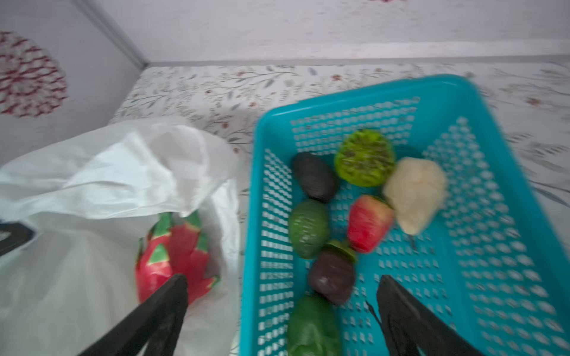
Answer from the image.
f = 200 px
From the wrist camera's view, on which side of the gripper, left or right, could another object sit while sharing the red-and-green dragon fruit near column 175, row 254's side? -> Left
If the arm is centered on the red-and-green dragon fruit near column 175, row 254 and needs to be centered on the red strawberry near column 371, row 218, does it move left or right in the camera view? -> Right
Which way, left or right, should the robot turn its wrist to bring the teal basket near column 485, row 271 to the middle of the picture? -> Right
